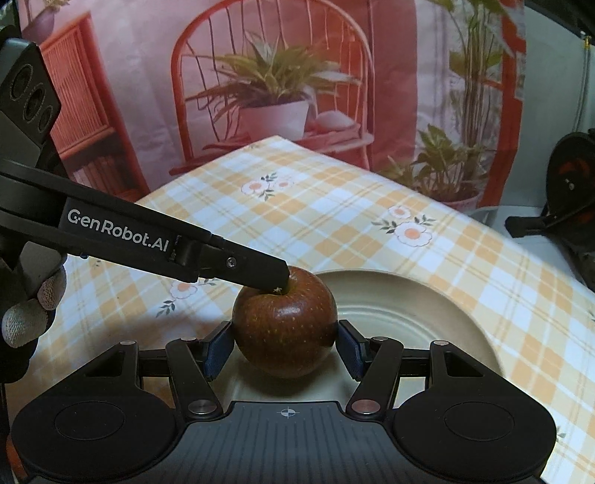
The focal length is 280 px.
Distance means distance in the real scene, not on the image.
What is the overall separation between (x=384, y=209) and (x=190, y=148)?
0.446 m

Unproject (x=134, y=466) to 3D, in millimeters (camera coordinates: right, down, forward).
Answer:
(-27, 38, 35)

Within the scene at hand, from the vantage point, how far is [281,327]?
124mm

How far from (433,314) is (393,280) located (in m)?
0.039

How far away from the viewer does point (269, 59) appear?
0.432 meters

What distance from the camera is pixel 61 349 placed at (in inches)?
8.35

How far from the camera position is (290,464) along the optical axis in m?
0.040

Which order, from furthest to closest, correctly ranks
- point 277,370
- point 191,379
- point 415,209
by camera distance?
point 415,209 → point 277,370 → point 191,379

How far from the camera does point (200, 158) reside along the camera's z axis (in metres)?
0.570

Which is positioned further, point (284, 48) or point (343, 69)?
point (343, 69)

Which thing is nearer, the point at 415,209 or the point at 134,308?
the point at 134,308

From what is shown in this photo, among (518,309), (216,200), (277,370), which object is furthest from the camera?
(216,200)

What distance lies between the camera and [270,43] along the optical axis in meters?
0.408

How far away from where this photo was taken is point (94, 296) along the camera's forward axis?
261 millimetres

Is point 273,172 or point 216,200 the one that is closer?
point 216,200

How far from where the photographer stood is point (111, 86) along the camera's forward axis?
405mm

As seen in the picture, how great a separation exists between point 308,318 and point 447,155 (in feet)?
2.290

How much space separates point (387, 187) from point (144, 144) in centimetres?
50.2

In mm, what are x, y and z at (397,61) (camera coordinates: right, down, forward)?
(240, -422, 442)

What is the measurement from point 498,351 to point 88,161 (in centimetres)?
77.4

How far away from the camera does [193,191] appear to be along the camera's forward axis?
39.1 cm

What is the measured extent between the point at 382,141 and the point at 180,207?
18.90 inches

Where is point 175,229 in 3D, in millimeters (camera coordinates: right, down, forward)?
(-34, -9, 81)
